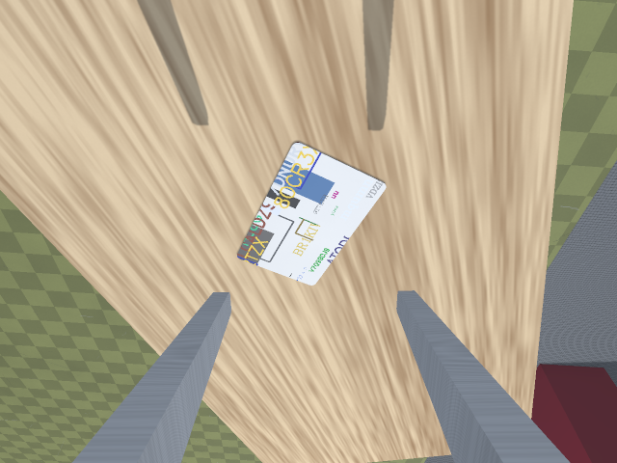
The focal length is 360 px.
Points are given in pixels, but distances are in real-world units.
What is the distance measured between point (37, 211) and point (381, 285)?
0.688 feet

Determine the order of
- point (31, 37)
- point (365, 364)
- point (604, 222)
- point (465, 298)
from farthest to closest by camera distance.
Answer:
point (604, 222)
point (365, 364)
point (465, 298)
point (31, 37)

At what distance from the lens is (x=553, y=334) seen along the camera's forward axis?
165.5 centimetres

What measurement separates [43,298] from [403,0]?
28.4 centimetres

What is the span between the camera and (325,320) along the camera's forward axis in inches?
10.25

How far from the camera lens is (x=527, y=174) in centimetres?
18.5

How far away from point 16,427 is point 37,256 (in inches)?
10.96

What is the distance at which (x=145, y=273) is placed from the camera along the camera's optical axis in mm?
236

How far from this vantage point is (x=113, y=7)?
5.71 inches

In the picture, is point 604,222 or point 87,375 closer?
point 87,375

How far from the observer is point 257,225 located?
0.209m

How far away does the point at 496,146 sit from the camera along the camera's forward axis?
176mm

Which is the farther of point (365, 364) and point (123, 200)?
point (365, 364)

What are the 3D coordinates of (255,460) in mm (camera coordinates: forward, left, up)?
(417, 60, -262)

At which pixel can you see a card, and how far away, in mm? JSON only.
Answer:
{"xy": [308, 214], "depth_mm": 203}

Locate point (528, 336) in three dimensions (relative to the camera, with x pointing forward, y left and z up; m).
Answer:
(0.264, -0.160, -0.076)

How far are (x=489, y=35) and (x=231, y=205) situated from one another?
14.3cm

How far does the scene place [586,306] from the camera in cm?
153.6
